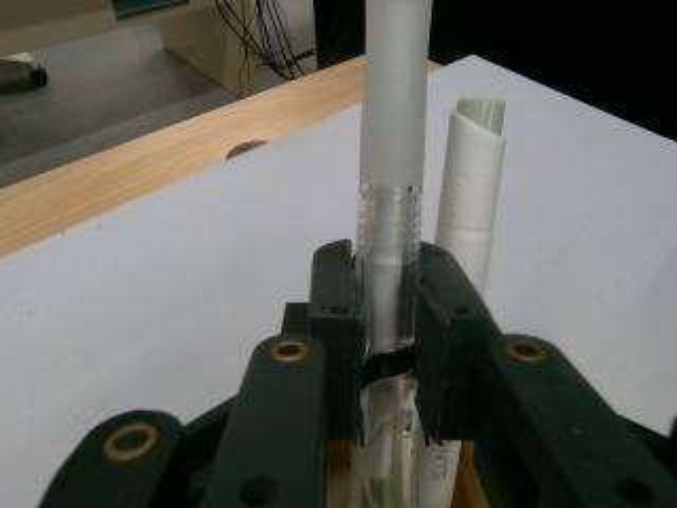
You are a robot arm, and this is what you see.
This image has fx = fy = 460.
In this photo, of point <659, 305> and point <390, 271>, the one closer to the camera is point <390, 271>.
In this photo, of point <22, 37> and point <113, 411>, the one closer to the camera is point <113, 411>.
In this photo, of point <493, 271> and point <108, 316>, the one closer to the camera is point <108, 316>.
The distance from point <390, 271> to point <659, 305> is 0.23 meters.
